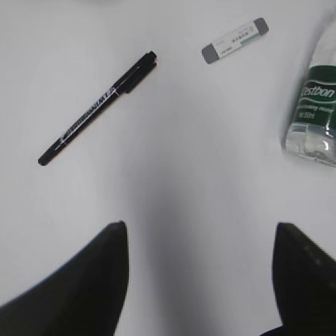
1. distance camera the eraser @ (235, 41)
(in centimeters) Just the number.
32.6
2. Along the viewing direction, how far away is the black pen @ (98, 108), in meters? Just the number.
0.324
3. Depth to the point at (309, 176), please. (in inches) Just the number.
14.0
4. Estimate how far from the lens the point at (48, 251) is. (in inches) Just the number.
13.3
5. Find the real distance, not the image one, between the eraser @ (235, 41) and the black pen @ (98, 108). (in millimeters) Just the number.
141
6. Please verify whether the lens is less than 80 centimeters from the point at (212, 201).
Yes
